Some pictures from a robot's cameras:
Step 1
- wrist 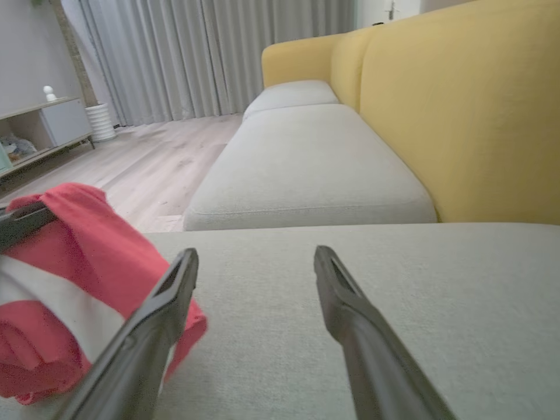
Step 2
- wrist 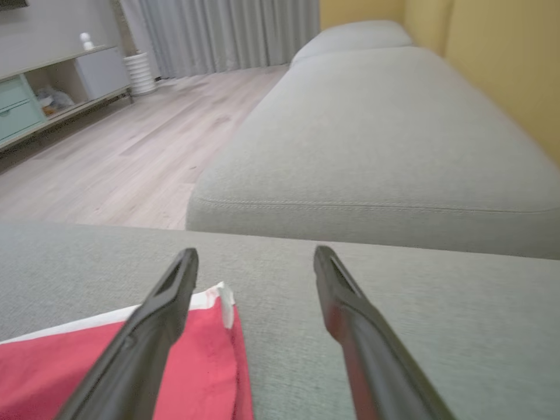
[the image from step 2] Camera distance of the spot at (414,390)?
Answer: Roughly 2.2 inches
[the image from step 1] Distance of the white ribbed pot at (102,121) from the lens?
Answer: Roughly 118.5 inches
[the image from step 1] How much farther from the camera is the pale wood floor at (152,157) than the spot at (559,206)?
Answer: Roughly 70.9 inches
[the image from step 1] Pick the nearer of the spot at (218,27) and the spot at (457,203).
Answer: The spot at (457,203)
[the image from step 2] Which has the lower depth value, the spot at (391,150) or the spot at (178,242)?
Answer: The spot at (178,242)
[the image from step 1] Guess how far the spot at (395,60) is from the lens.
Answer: Roughly 38.6 inches
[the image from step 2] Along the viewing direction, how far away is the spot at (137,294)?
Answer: Roughly 9.1 inches
